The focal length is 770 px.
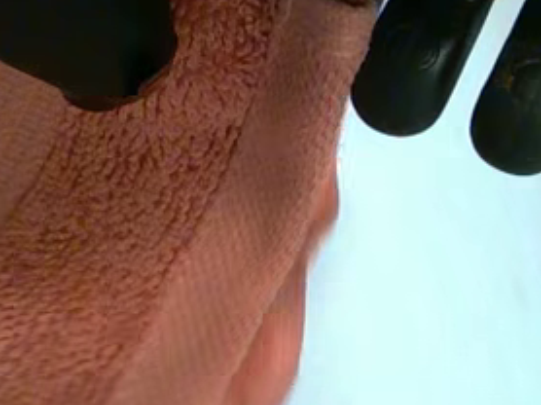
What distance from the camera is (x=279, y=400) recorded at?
9.66 inches

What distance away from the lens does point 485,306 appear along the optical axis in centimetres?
37.1

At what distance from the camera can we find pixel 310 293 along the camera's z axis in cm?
27.4

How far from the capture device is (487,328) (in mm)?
366

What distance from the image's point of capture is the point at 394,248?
1.068 ft

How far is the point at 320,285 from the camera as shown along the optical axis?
0.918 feet
